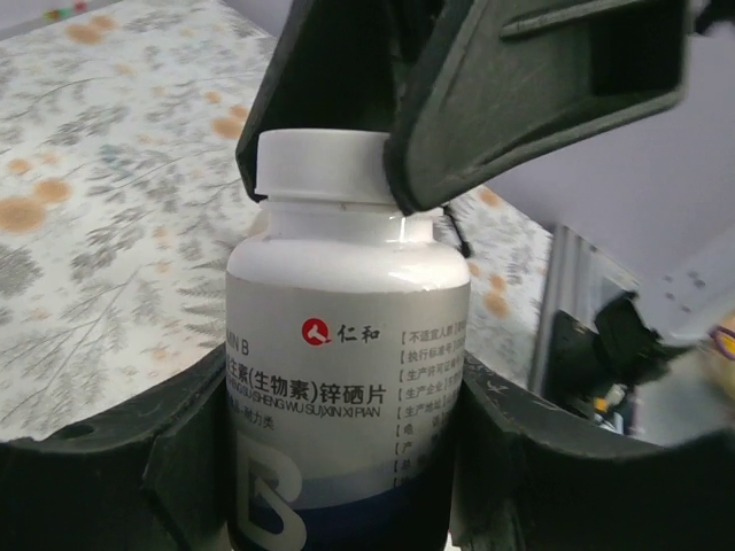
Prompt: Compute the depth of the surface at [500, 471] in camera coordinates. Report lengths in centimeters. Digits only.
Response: 8.2

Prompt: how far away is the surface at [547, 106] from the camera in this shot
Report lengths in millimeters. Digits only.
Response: 114

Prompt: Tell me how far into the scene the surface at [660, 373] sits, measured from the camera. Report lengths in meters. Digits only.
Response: 0.527

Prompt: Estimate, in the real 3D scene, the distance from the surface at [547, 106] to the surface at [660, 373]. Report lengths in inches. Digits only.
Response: 20.2

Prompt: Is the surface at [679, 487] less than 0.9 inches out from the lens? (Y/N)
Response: N

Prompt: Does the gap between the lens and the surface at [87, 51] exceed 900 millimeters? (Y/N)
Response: N

